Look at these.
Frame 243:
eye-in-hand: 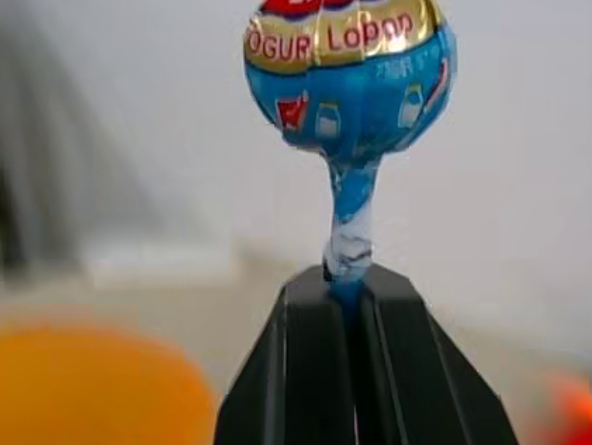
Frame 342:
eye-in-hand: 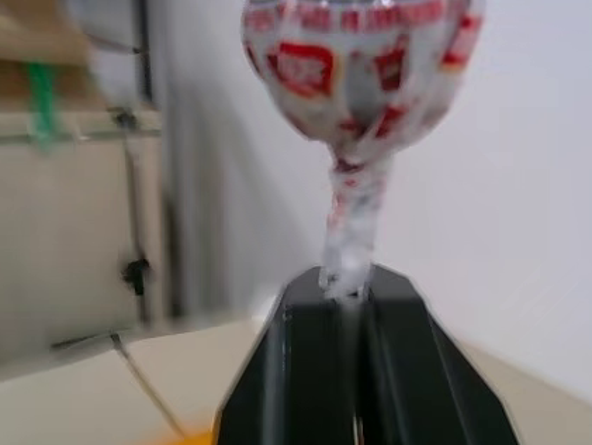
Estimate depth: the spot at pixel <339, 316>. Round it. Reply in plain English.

7 centimeters, roughly.

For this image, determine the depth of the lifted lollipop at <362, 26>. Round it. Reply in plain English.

Around 7 centimeters.

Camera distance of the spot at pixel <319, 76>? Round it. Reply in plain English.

The depth is 7 centimeters.

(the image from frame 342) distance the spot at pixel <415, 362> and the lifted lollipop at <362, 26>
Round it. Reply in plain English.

The distance is about 4 centimeters.

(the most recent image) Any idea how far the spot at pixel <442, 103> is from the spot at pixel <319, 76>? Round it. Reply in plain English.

I'd say 2 centimeters.

